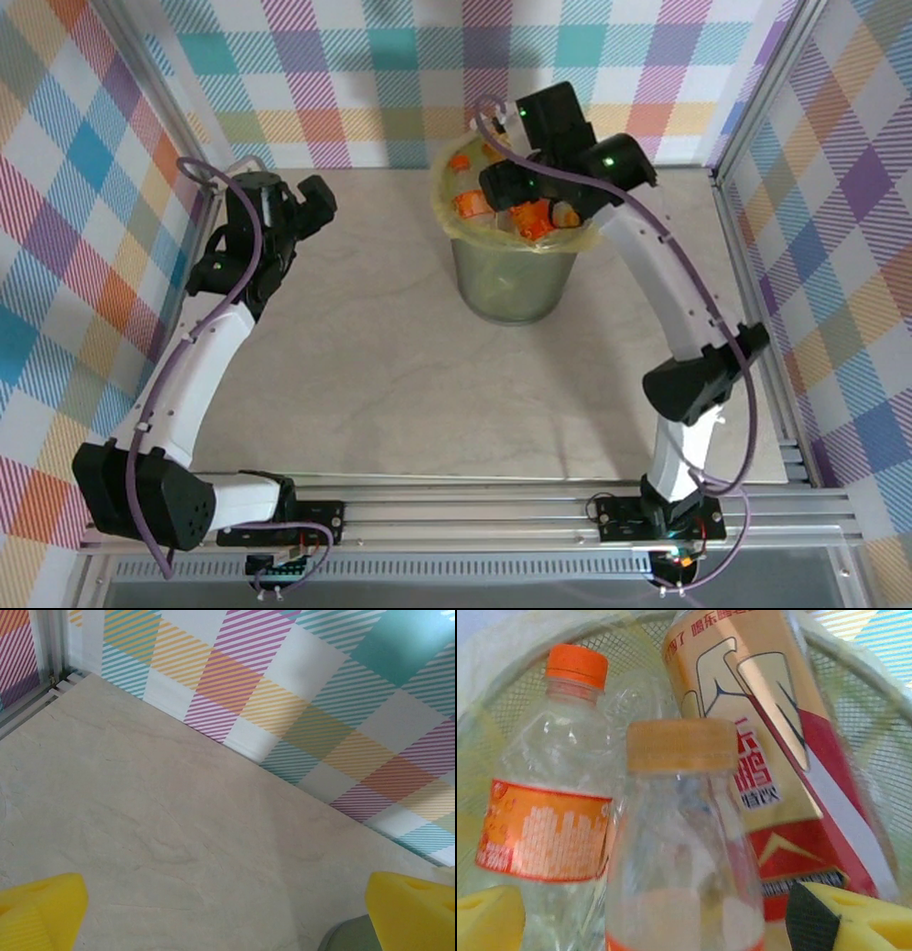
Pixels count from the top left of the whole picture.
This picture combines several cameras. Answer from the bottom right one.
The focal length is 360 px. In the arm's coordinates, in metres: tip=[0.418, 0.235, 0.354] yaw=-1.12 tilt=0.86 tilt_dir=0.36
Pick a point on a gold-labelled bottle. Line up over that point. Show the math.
Gold-labelled bottle: at (755, 701)
Where the gripper would land: (649, 905)
Error right in the image ≈ 0.043 m
Error up in the image ≈ 0.075 m
Image right, in the arm's axes = (cos(yaw), sin(yaw)) = (cos(-1.12), sin(-1.12)) = (0.436, -0.900)
Image up, in the arm's axes = (-sin(yaw), cos(yaw)) = (0.900, 0.436)
Move = error right * image right + error up * image up = 0.043 * (0.436, -0.900) + 0.075 * (0.900, 0.436) = (0.086, -0.006) m
New position = tip + move = (0.418, 0.235) + (0.086, -0.006) = (0.504, 0.229) m
Length of the move = sqrt(0.086^2 + (-0.006)^2) = 0.086 m
Already lined up (within 0.02 m)? 0.086 >= 0.02, so no
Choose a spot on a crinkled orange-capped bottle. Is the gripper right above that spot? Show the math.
Crinkled orange-capped bottle: at (559, 784)
Where the gripper would land: (649, 905)
Error right in the image ≈ -0.038 m
Error up in the image ≈ 0.053 m
Image right, in the arm's axes = (cos(yaw), sin(yaw)) = (cos(-1.12), sin(-1.12)) = (0.436, -0.900)
Image up, in the arm's axes = (-sin(yaw), cos(yaw)) = (0.900, 0.436)
Move = error right * image right + error up * image up = -0.038 * (0.436, -0.900) + 0.053 * (0.900, 0.436) = (0.031, 0.057) m
New position = tip + move = (0.418, 0.235) + (0.031, 0.057) = (0.449, 0.292) m
Length of the move = sqrt(0.031^2 + 0.057^2) = 0.065 m
Lined up (within 0.02 m)? 0.065 >= 0.02, so no
